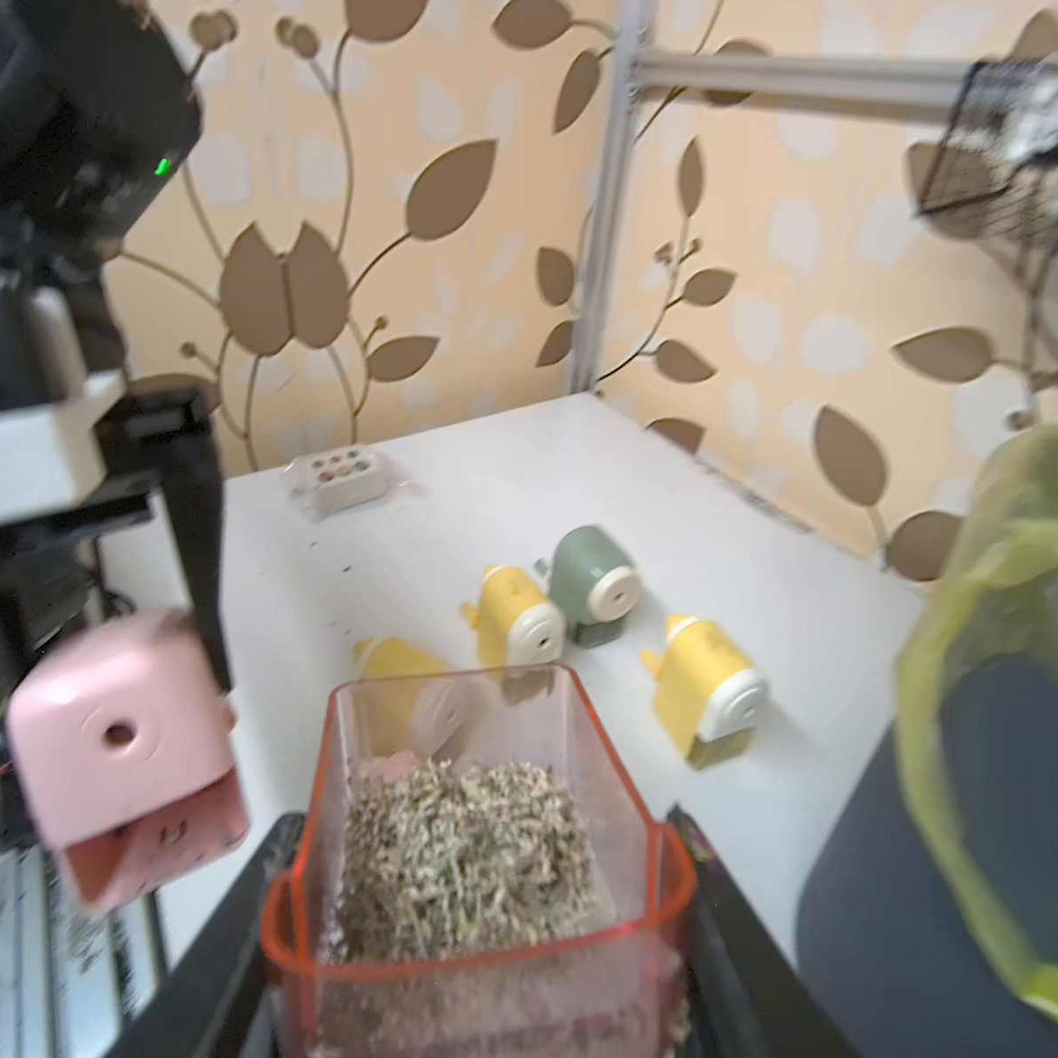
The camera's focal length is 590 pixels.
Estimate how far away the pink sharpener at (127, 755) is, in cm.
17.8
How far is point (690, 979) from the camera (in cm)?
8.5
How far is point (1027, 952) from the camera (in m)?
0.199
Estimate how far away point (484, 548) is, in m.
0.615
